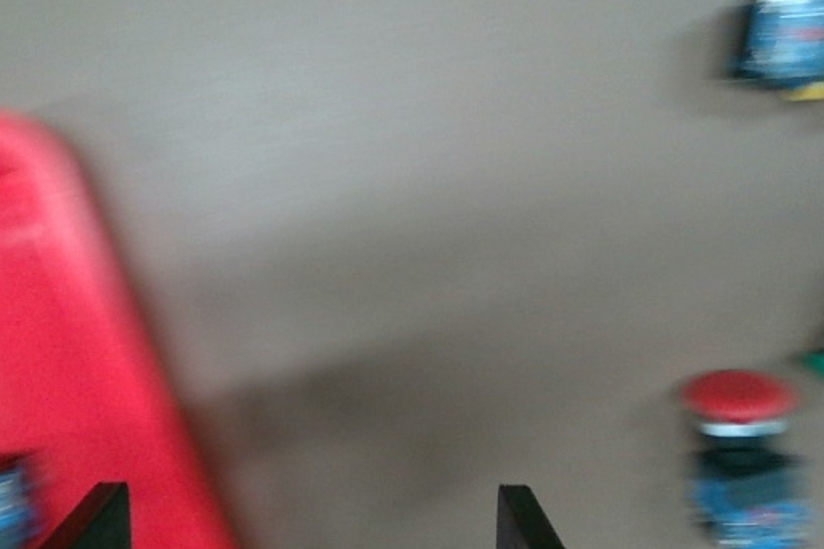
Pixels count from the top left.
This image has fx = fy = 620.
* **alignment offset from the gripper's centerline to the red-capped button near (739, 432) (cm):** 18.2 right, 2.4 down
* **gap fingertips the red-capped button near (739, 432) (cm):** 21.4
